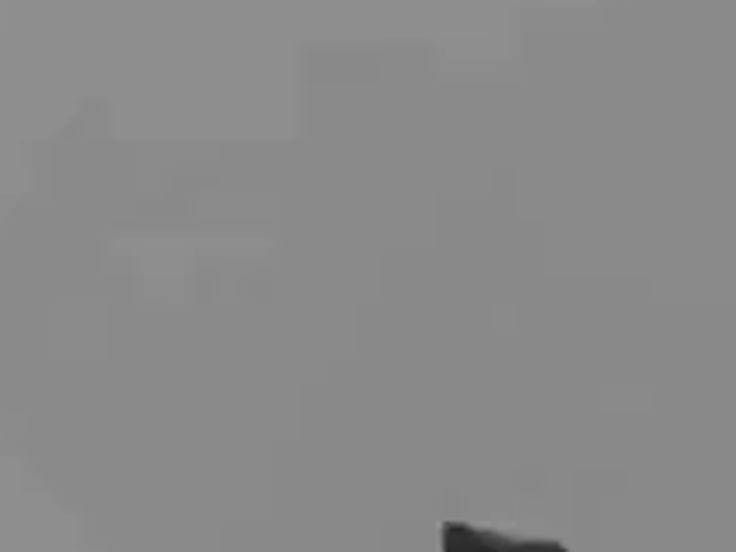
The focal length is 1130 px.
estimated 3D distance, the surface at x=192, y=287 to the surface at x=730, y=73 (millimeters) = 235
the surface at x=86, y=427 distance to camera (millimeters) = 484
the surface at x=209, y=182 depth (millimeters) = 492
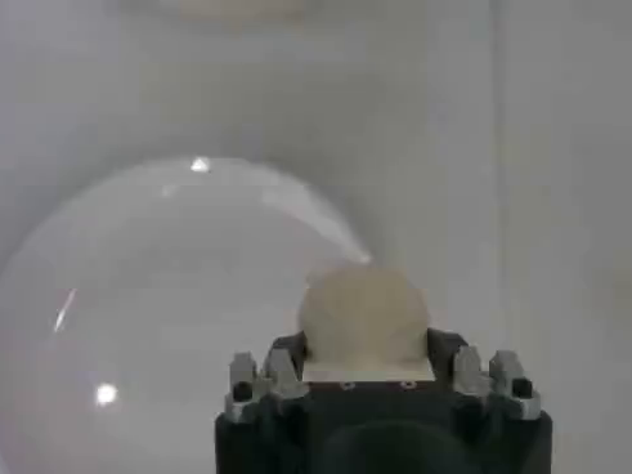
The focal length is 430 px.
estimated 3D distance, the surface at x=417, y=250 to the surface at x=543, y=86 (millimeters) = 254
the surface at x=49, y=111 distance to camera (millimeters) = 352
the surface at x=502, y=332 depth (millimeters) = 446
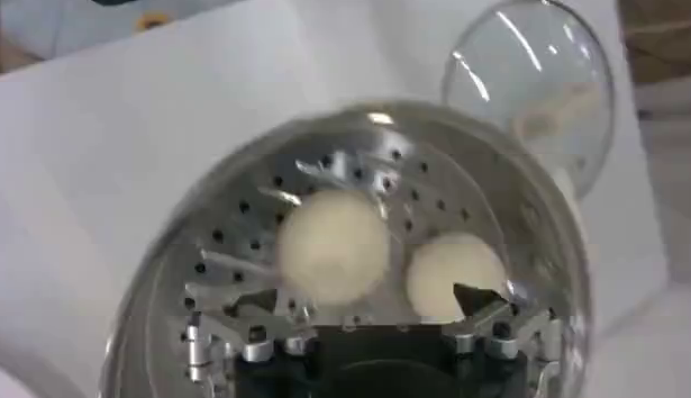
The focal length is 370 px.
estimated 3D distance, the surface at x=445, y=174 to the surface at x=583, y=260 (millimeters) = 113
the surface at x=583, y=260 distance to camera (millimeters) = 251
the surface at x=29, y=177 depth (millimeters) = 329
